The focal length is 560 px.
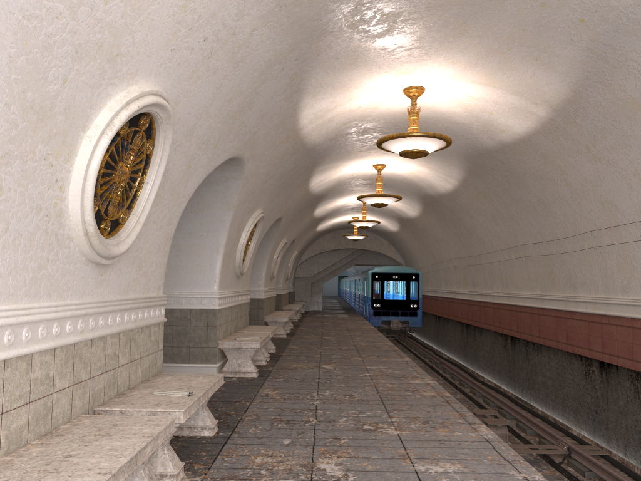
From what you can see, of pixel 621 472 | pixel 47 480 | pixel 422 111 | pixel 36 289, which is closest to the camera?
pixel 47 480

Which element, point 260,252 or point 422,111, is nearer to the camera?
point 422,111

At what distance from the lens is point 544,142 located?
7.74m

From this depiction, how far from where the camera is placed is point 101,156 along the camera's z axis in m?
3.21

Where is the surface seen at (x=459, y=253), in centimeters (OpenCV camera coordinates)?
(397, 39, 1590)

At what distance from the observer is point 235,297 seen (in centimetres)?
956

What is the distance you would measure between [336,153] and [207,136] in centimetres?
548

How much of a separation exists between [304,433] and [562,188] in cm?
558

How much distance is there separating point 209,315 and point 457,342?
1124 centimetres

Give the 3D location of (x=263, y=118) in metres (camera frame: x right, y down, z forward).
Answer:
(-0.64, -1.37, 6.26)

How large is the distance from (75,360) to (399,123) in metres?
6.91

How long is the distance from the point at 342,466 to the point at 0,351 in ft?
8.33

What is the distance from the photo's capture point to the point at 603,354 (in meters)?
8.04

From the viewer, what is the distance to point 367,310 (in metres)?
22.2

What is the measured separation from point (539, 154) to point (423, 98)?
6.26ft

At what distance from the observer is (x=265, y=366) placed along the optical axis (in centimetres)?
905

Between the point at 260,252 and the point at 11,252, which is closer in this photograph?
the point at 11,252

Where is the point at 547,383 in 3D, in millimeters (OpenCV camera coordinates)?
(4210, 2654, 10299)

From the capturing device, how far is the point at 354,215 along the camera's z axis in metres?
21.5

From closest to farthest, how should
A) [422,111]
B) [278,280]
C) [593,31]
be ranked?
[593,31] < [422,111] < [278,280]

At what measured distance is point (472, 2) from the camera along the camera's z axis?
205 inches

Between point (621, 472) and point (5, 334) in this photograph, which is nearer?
point (5, 334)

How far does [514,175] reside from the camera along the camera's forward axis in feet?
30.7
